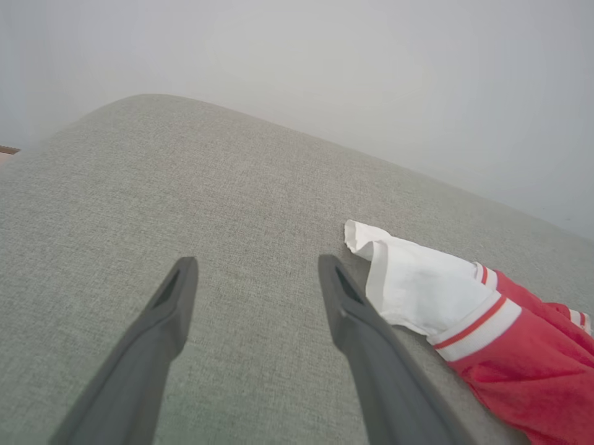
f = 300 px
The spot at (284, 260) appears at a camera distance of 8.8 in.
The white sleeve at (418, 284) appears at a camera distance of 7.7 in.
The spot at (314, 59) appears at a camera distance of 20.5 in.
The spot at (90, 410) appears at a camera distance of 2.2 in.
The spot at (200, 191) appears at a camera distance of 10.0 in.
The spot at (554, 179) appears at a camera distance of 26.1 in.
